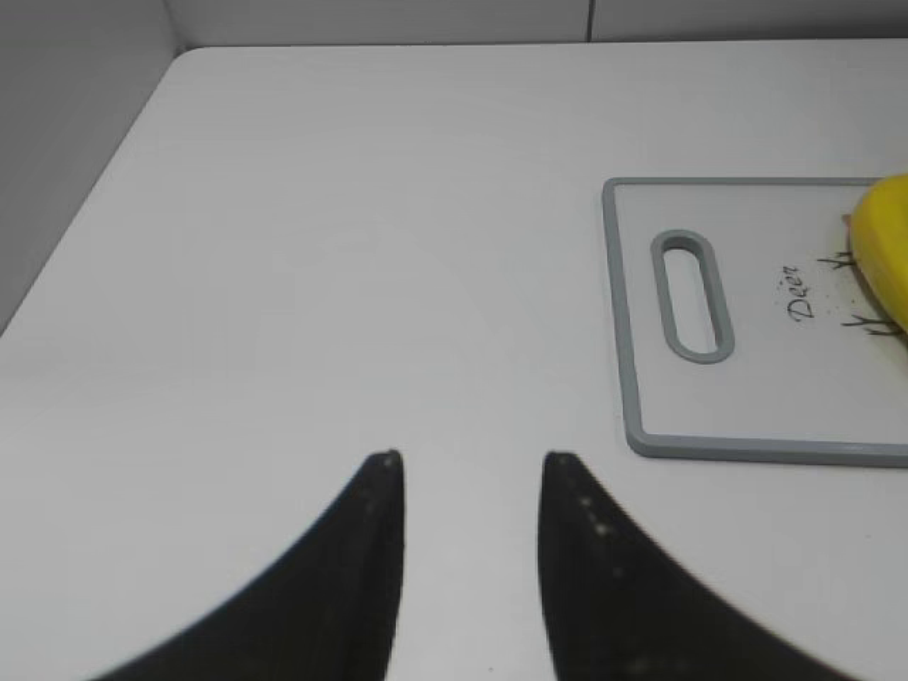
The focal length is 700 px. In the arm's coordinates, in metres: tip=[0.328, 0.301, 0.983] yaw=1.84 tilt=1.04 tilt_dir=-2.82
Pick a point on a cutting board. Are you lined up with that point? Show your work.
Cutting board: pixel (766, 441)
Where the gripper would land, going straight down: below the picture
Offset right in the picture ≈ 0.140 m
Offset up in the picture ≈ 0.131 m
Picture right, in the arm's axes = (cos(yaw), sin(yaw)) = (cos(1.84), sin(1.84)) = (-0.266, 0.964)
Picture up, in the arm's axes = (-sin(yaw), cos(yaw)) = (-0.964, -0.266)
Move = offset right × picture right + offset up × picture up = 0.140 × (-0.266, 0.964) + 0.131 × (-0.964, -0.266) = (-0.164, 0.100) m
New position = tip + move = (0.328, 0.301) + (-0.164, 0.100) = (0.164, 0.401) m
Length of the move = √((-0.164)² + 0.100²) = 0.192 m
Lined up (within 0.02 m)? 0.192 ≥ 0.02, so no
